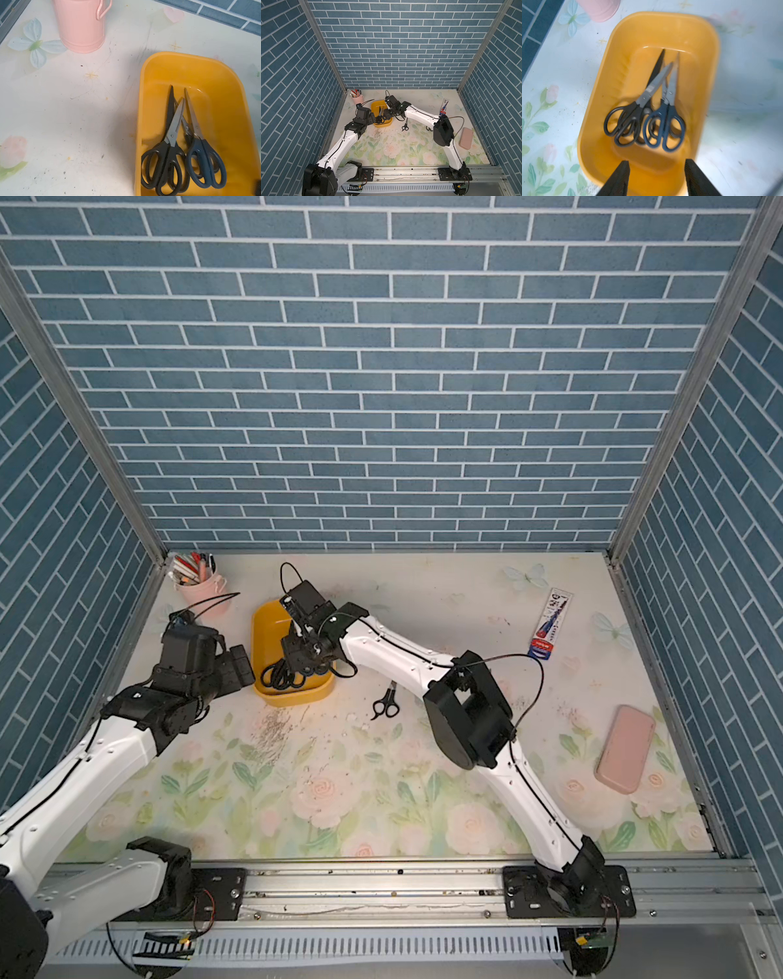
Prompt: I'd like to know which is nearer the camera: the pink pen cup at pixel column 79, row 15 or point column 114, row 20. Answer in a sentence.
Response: That would be the pink pen cup at pixel column 79, row 15.

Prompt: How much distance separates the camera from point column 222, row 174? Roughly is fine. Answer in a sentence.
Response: It's about 24 cm away.

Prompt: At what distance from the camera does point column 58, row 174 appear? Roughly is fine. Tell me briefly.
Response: 22 cm from the camera.

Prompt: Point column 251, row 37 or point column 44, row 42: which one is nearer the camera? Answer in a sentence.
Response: Point column 44, row 42 is nearer the lens.

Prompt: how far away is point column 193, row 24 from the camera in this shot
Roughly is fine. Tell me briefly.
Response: About 41 cm from the camera.

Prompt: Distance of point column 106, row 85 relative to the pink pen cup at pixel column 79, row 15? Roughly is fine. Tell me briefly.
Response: Roughly 11 cm.

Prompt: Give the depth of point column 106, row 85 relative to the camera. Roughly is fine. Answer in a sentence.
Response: Its depth is about 29 cm.

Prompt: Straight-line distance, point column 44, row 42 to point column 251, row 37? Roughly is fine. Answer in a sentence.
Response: It's about 49 cm.

